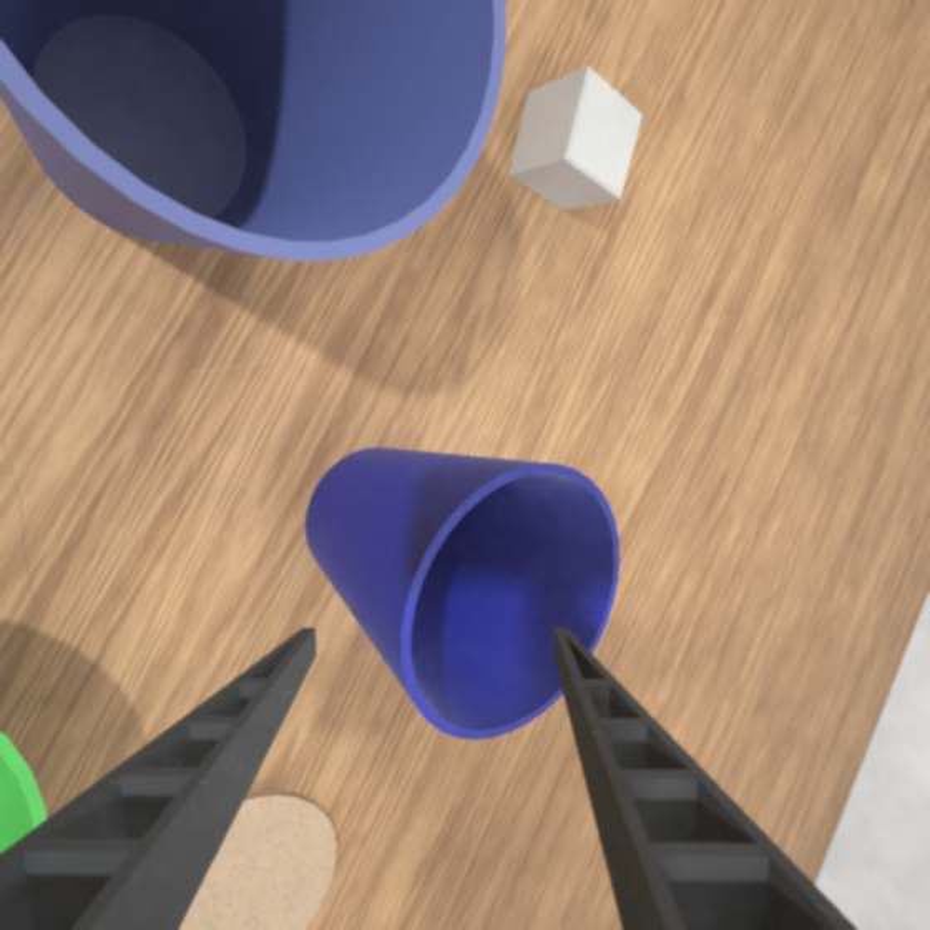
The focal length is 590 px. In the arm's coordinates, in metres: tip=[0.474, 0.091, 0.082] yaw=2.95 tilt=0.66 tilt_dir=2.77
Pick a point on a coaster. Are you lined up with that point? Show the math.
Coaster: at (268, 867)
Going straight down, the gripper lands at: (395, 610)
Offset right in the picture ≈ -0.022 m
Offset up in the picture ≈ -0.149 m
Picture right, in the arm's axes = (cos(yaw), sin(yaw)) = (cos(2.95), sin(2.95)) = (-0.982, 0.190)
Picture up, in the arm's axes = (-sin(yaw), cos(yaw)) = (-0.190, -0.982)
Move = offset right × picture right + offset up × picture up = -0.022 × (-0.982, 0.190) + (-0.149) × (-0.190, -0.982) = (0.050, 0.142) m
Goal = tip + move = (0.474, 0.091) + (0.050, 0.142) = (0.524, 0.233) m
Length of the move = √(0.050² + 0.142²) = 0.151 m
Lined up (within 0.02 m)? 0.151 ≥ 0.02, so no
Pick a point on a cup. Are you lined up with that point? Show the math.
Cup: at (474, 582)
Going straight down, the gripper lands at: (395, 610)
Offset right in the picture ≈ 0.060 m
Offset up in the picture ≈ -0.027 m, ignoring height (the point only appears above the landing spot because of the viewpoint)
Picture right, in the arm's axes = (cos(yaw), sin(yaw)) = (cos(2.95), sin(2.95)) = (-0.982, 0.190)
Picture up, in the arm's axes = (-sin(yaw), cos(yaw)) = (-0.190, -0.982)
Move = offset right × picture right + offset up × picture up = 0.060 × (-0.982, 0.190) + (-0.027) × (-0.190, -0.982) = (-0.054, 0.038) m
Goal = tip + move = (0.474, 0.091) + (-0.054, 0.038) = (0.420, 0.129) m
Length of the move = √((-0.054)² + 0.038²) = 0.066 m
Lined up (within 0.02 m)? 0.066 ≥ 0.02, so no
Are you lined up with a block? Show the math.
Block: at (575, 141)
Going straight down, the gripper lands at: (395, 610)
Offset right in the picture ≈ 0.115 m
Offset up in the picture ≈ 0.143 m
Picture right, in the arm's axes = (cos(yaw), sin(yaw)) = (cos(2.95), sin(2.95)) = (-0.982, 0.190)
Picture up, in the arm's axes = (-sin(yaw), cos(yaw)) = (-0.190, -0.982)
Move = offset right × picture right + offset up × picture up = 0.115 × (-0.982, 0.190) + 0.143 × (-0.190, -0.982) = (-0.140, -0.119) m
Goal = tip + move = (0.474, 0.091) + (-0.140, -0.119) = (0.334, -0.028) m
Length of the move = √((-0.140)² + (-0.119)²) = 0.184 m
Lined up (within 0.02 m)? 0.184 ≥ 0.02, so no
